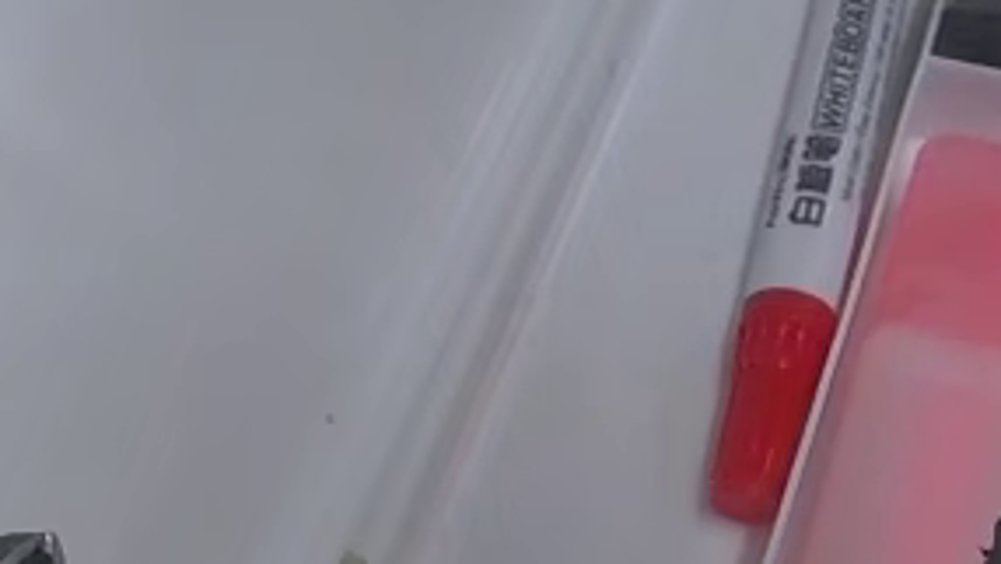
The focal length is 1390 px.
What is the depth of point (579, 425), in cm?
19.9
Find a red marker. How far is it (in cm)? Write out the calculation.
Pixel: (838, 92)
Edge pixels: (774, 166), (866, 189)
Apparent size = √((866 - 774)² + (189 - 166)²) = 95 px
Real size ≈ 1.4 cm
Distance from the camera = focal length · real size / apparent size = 1390 · 1.4 / 95 = 20.5 cm
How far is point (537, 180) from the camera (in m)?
0.211
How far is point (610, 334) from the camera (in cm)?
20.5
